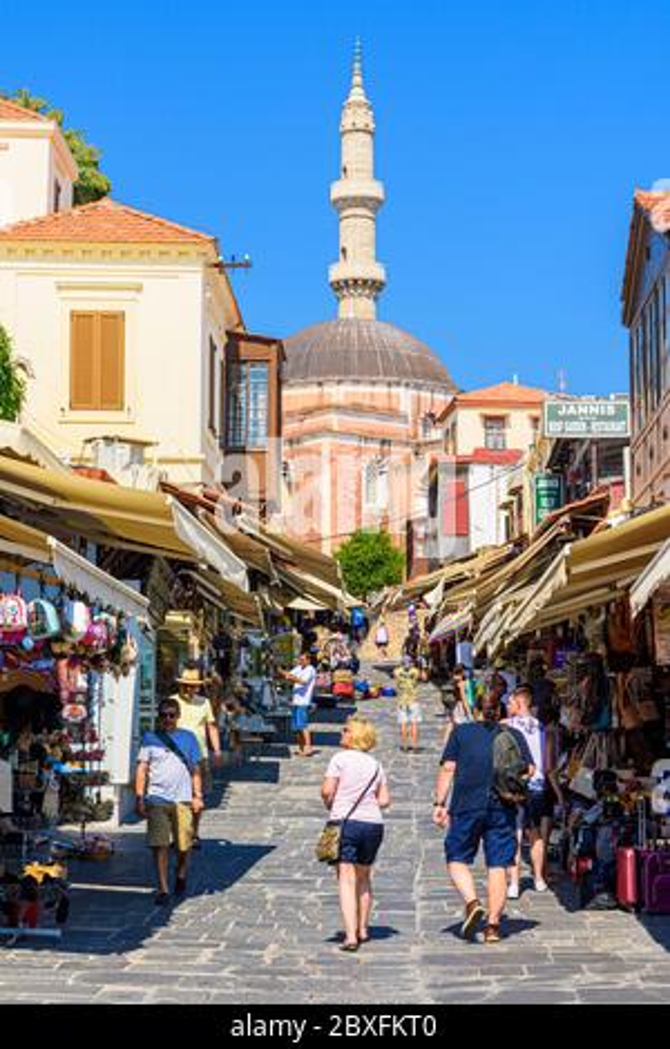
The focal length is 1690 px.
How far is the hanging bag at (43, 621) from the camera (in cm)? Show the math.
Endpoints: (39, 597), (39, 639)
Actual span: about 24.7 cm
Apparent span = 639 - 597 = 42 px
Distance from the camera = focal length * actual span / apparent span = 1690 * 24.7 / 42 = 993.9 cm
